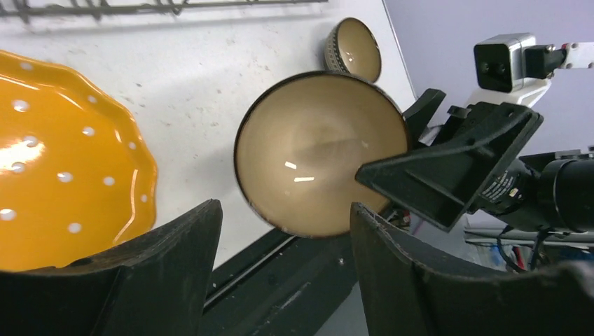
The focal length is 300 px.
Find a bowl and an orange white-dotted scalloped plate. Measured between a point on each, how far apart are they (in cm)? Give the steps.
Bowl: at (322, 124), depth ≈ 24.3 cm
Orange white-dotted scalloped plate: at (79, 166), depth ≈ 24.3 cm
Difference across the image ≈ 19.9 cm
Depth difference = 24.3 - 24.3 = 0.0 cm
Total distance = sqrt(difference across the image^2 + depth difference^2) = sqrt(19.9^2 + 0.0^2) = 19.9 cm
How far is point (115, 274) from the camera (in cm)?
6.4
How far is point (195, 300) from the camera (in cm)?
11.3
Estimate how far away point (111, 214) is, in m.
0.254
